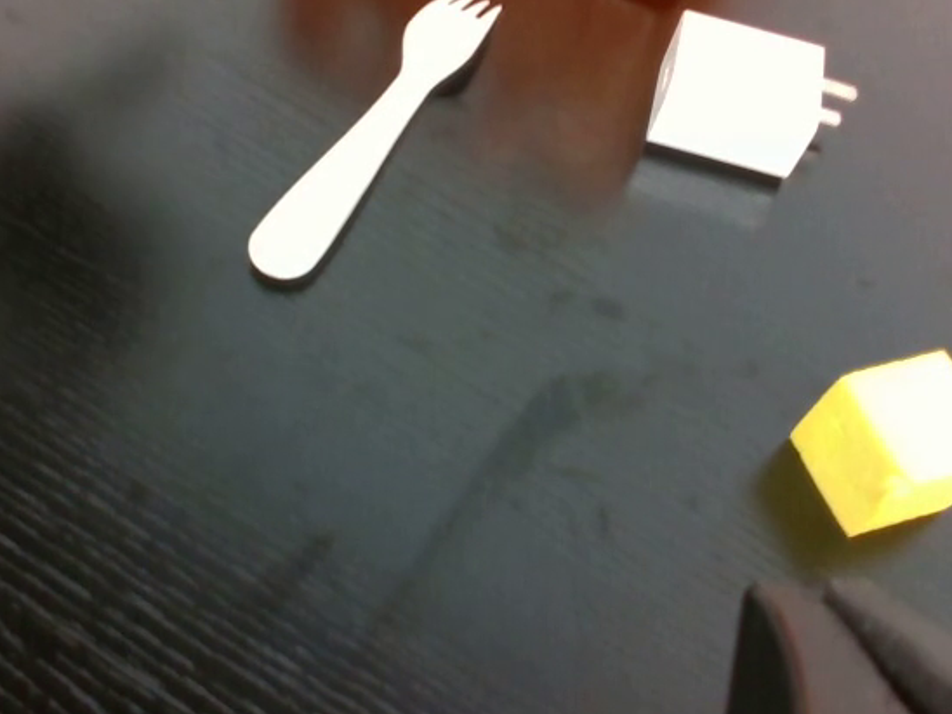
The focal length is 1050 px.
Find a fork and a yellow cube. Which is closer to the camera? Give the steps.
Fork: pixel (367, 146), depth ~ 36.8 cm
Yellow cube: pixel (885, 442), depth ~ 29.0 cm
Depths: 29.0 < 36.8
Closer: yellow cube
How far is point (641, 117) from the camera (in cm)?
39.8
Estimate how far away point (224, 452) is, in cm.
30.1
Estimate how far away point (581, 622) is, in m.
0.288
